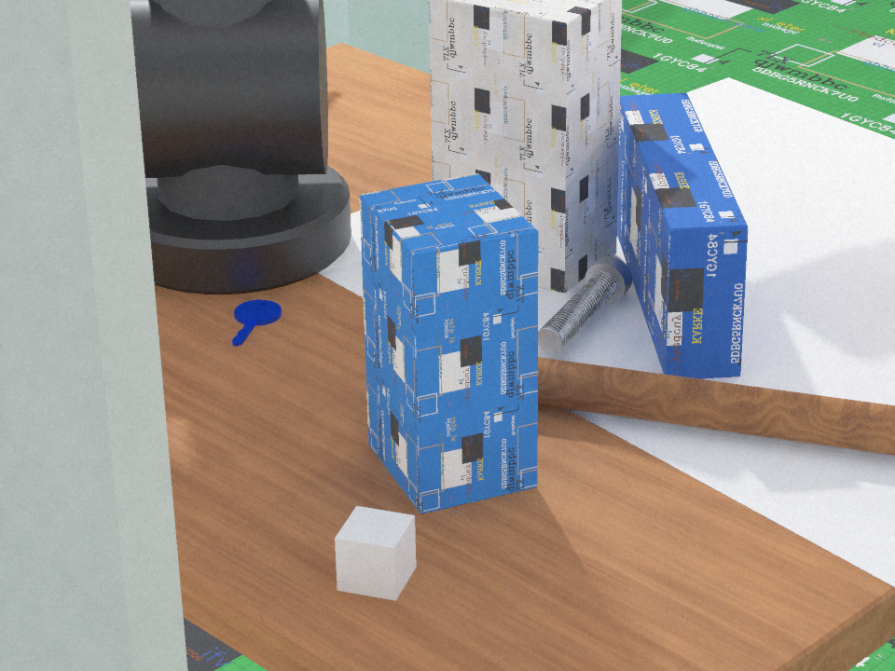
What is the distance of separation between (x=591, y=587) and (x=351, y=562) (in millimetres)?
111

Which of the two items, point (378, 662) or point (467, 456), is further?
point (467, 456)

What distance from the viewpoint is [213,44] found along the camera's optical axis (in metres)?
1.265

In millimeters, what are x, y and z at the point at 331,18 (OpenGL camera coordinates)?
(-154, 420, -2984)

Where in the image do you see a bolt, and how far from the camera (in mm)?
[585,302], 1248 mm

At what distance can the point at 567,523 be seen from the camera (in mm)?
1085

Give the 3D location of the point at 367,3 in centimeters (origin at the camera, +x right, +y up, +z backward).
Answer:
(-10.5, 43.8, -297.6)

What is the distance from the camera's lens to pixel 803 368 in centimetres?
121.6

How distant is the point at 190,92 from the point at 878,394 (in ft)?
1.358

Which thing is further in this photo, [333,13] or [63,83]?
[333,13]

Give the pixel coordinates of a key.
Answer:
(254, 317)

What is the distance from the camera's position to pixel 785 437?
1141 millimetres

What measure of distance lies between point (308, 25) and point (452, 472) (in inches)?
12.26

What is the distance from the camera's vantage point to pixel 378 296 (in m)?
1.088

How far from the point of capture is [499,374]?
3.526 feet

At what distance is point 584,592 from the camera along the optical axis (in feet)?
3.391

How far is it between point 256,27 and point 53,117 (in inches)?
26.84

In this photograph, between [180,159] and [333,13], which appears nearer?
[180,159]

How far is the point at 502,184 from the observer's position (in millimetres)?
1289
